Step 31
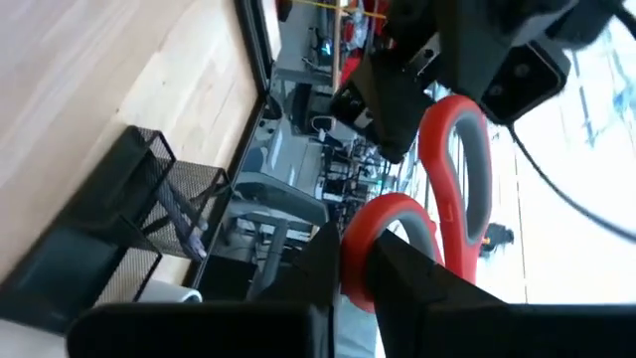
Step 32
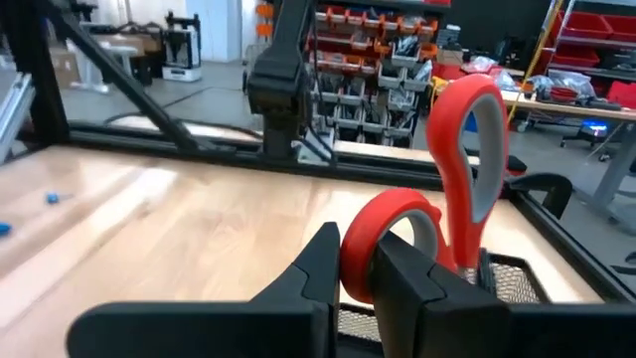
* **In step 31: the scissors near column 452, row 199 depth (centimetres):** 12
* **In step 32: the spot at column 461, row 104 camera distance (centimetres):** 9
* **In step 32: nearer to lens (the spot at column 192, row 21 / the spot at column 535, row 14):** spot at column 535, row 14
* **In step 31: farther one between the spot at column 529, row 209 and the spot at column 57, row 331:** spot at column 529, row 209
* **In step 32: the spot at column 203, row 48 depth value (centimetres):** 529
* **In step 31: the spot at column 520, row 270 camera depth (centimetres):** 306
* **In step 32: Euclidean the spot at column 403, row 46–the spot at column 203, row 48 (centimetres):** 444
